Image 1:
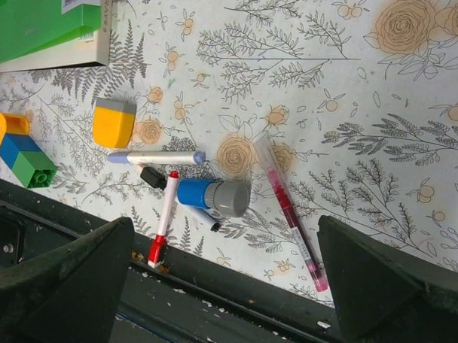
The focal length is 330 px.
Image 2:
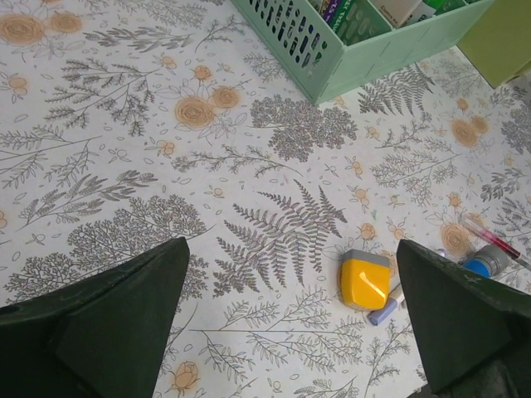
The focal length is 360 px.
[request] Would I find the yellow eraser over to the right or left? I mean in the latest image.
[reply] right
